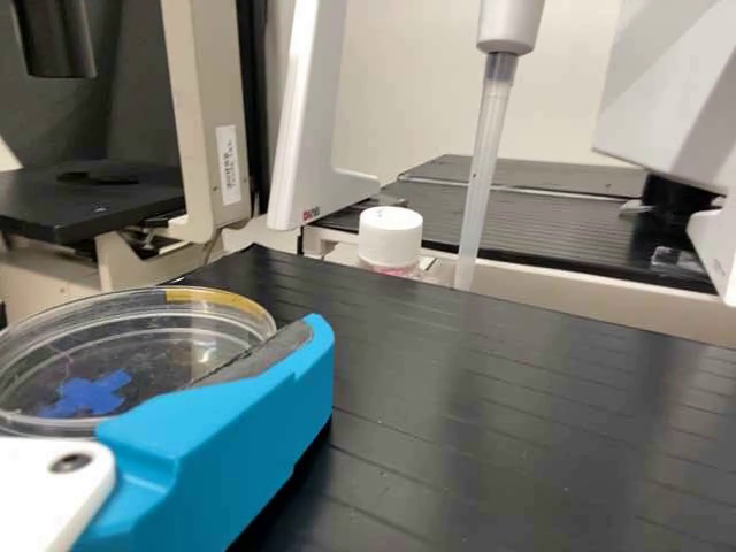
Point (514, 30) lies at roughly 22 cm from the camera.
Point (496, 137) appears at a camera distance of 24 cm.
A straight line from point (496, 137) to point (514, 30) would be 5 cm long.
